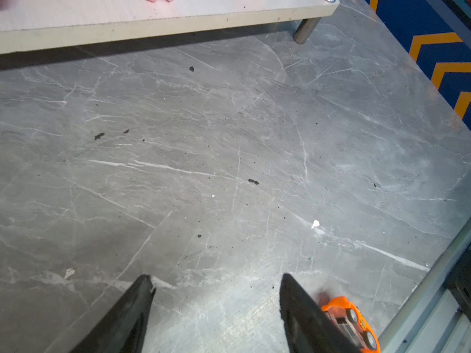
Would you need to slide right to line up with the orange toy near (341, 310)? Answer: yes
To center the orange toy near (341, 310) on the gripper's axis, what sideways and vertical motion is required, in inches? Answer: Move the gripper 4.7 in to the right and 4.1 in down.
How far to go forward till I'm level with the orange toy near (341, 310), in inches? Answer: Roughly 1.9 in ahead of the tips.
